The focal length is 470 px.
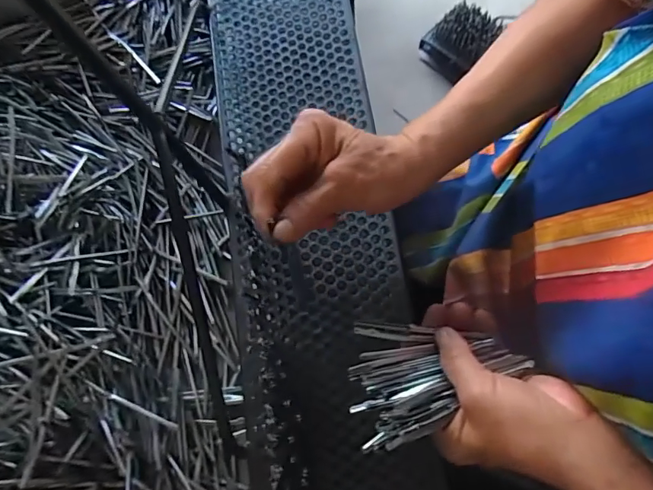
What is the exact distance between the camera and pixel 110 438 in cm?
40.3

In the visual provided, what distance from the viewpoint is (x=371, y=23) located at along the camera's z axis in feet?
4.380

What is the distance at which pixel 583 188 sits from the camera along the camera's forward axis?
0.258 metres

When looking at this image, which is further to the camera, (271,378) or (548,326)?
(271,378)

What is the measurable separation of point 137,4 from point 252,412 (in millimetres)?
500

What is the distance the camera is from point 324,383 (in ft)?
1.508

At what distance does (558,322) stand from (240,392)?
29.0 cm

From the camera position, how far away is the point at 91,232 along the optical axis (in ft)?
1.572

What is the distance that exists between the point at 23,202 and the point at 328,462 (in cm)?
39.0

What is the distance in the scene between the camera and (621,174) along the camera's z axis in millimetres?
236

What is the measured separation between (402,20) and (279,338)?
3.857 feet

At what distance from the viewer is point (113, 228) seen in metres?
0.485

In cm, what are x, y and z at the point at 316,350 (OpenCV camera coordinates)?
(-1.0, 10.6, 46.9)

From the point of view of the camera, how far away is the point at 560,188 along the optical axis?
0.275 m

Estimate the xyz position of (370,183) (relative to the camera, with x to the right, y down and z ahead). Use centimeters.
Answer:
(2.7, -3.8, 29.0)

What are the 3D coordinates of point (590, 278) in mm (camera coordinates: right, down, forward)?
(150, 19, 265)

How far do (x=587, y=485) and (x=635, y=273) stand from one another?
11.6cm

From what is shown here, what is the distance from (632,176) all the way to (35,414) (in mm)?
461

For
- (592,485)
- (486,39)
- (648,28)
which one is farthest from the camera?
(486,39)

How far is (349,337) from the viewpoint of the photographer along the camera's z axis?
1.554ft

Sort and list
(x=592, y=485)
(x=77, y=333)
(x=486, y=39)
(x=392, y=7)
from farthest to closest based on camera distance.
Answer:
1. (x=392, y=7)
2. (x=486, y=39)
3. (x=77, y=333)
4. (x=592, y=485)

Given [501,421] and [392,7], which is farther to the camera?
[392,7]
